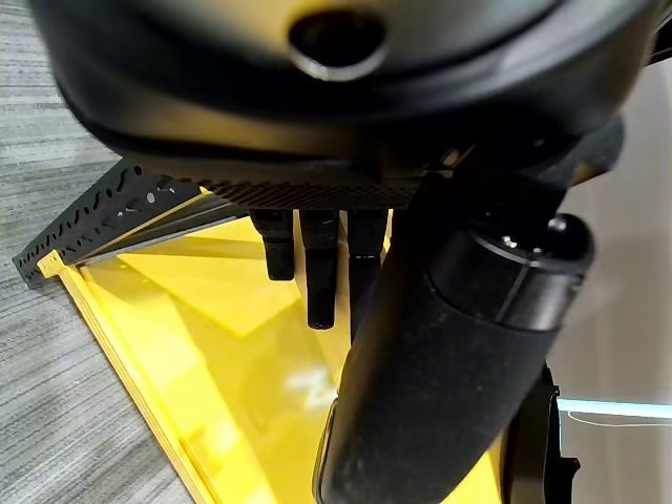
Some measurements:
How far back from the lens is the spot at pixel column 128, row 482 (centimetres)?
about 57.3 cm
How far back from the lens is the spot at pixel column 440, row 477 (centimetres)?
about 8.5 cm
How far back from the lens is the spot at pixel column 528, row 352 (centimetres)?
about 6.8 cm
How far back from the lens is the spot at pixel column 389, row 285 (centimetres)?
about 7.5 cm
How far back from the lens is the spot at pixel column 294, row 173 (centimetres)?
about 7.0 cm
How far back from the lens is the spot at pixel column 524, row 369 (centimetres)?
about 7.0 cm
